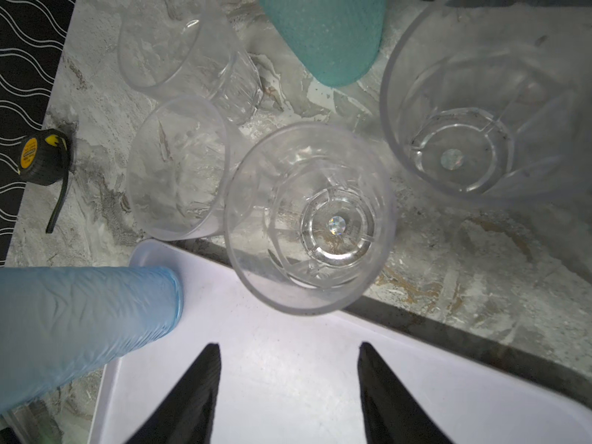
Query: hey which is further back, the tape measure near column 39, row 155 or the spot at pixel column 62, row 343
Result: The tape measure near column 39, row 155
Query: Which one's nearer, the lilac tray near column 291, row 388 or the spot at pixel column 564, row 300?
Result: The spot at pixel column 564, row 300
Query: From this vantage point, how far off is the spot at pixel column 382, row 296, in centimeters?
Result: 18 cm
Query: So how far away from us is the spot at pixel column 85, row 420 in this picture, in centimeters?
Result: 28 cm
